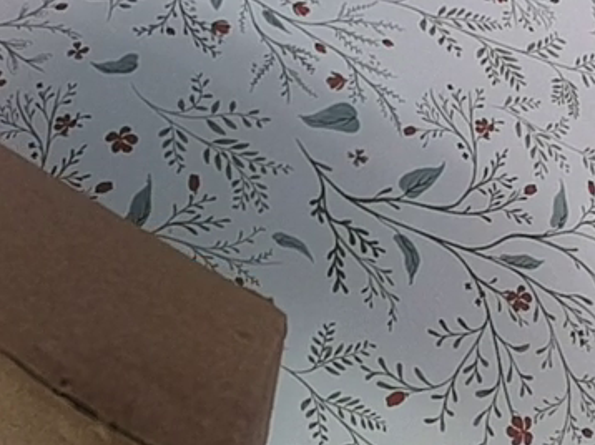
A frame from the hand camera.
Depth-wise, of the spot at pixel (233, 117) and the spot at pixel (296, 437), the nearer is the spot at pixel (296, 437).
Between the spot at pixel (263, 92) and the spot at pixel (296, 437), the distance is 19 centimetres.
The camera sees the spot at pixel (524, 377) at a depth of 30 centimetres.
